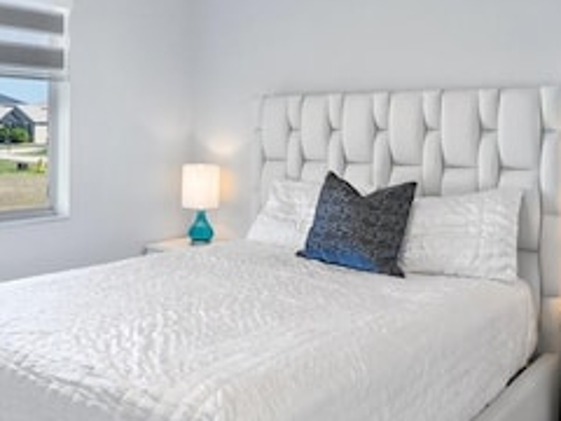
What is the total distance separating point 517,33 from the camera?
3.26 metres

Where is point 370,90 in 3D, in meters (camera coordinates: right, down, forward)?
(0.50, -0.69, 3.73)

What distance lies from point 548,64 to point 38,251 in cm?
280

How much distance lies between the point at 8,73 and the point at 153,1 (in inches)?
45.5

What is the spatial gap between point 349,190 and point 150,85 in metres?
1.72

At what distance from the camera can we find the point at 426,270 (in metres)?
3.01

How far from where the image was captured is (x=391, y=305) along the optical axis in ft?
7.89

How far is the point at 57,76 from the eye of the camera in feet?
12.1

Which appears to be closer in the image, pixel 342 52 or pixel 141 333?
pixel 141 333

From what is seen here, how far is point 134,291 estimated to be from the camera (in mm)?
2422

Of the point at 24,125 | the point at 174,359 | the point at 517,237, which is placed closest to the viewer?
the point at 174,359

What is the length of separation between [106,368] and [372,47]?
8.50 feet

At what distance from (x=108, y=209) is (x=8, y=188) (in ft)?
1.97

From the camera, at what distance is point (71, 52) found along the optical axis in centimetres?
371

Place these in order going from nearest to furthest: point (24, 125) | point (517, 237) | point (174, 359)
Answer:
point (174, 359) → point (517, 237) → point (24, 125)

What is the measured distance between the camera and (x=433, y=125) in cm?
335

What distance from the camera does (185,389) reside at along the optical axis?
1.55m

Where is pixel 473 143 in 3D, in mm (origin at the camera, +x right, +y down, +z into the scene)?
(912, -331, 3241)

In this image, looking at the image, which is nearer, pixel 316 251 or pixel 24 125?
pixel 316 251

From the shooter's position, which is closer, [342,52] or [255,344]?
[255,344]

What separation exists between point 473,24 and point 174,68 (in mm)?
1972

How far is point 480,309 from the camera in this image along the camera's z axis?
99.2 inches

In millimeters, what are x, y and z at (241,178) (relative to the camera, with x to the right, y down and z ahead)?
(-263, -220, 4354)
